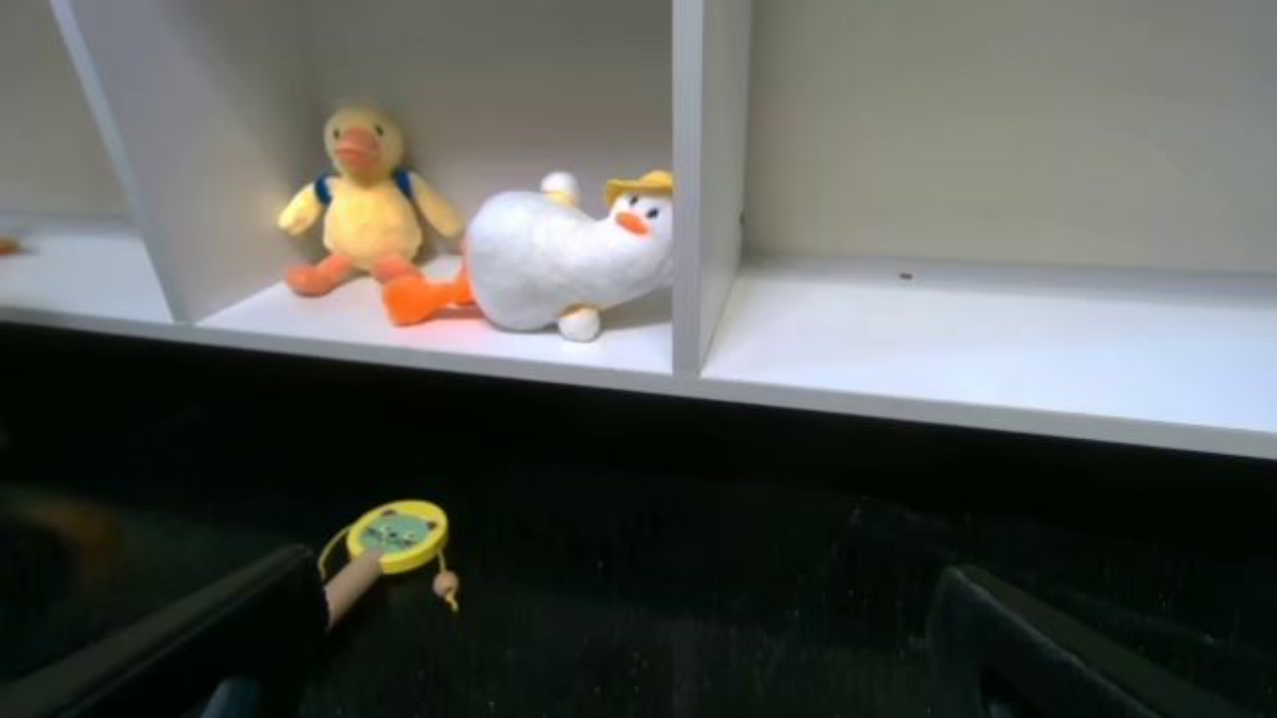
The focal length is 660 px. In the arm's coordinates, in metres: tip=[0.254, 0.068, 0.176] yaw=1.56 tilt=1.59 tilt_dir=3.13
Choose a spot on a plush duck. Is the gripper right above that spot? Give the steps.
Plush duck: pixel (362, 200)
Going straight down, the gripper lands: below the image
Error right in the image ≈ -0.194 m
Error up in the image ≈ 0.363 m
Image right, in the arm's axes = (cos(yaw), sin(yaw)) = (cos(1.56), sin(1.56)) = (0.011, 1.000)
Image up, in the arm's axes = (-sin(yaw), cos(yaw)) = (-1.000, 0.011)
Move = error right * image right + error up * image up = -0.194 * (0.011, 1.000) + 0.363 * (-1.000, 0.011) = (-0.365, -0.190) m
New position = tip + move = (0.254, 0.068) + (-0.365, -0.190) = (-0.111, -0.122) m
Distance to move = sqrt((-0.365)^2 + (-0.190)^2) = 0.411 m
Lined up (within 0.02 m)? 0.411 >= 0.02, so no
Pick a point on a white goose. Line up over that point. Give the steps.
White goose: pixel (561, 256)
Going straight down, the gripper lands: below the image
Error right in the image ≈ -0.046 m
Error up in the image ≈ 0.252 m
Image right, in the arm's axes = (cos(yaw), sin(yaw)) = (cos(1.56), sin(1.56)) = (0.011, 1.000)
Image up, in the arm's axes = (-sin(yaw), cos(yaw)) = (-1.000, 0.011)
Move = error right * image right + error up * image up = -0.046 * (0.011, 1.000) + 0.252 * (-1.000, 0.011) = (-0.253, -0.043) m
New position = tip + move = (0.254, 0.068) + (-0.253, -0.043) = (0.001, 0.025) m
Distance to move = sqrt((-0.253)^2 + (-0.043)^2) = 0.257 m
Lined up before the move (within 0.02 m)? 0.257 >= 0.02, so no
